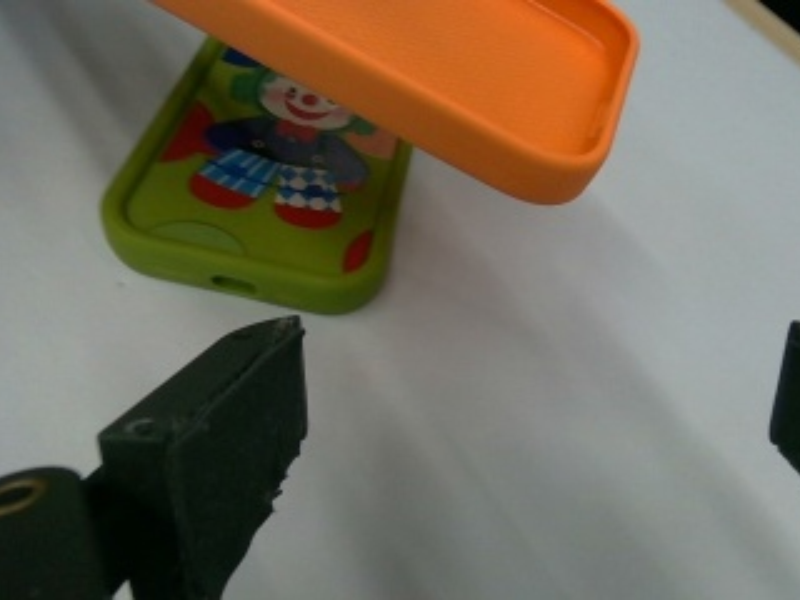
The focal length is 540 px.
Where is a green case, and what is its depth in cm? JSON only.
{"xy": [251, 203], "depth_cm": 15.3}
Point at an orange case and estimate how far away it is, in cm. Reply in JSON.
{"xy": [491, 78], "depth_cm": 11.8}
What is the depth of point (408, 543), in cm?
13.0
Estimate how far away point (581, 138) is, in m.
0.115
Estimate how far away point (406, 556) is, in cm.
12.8
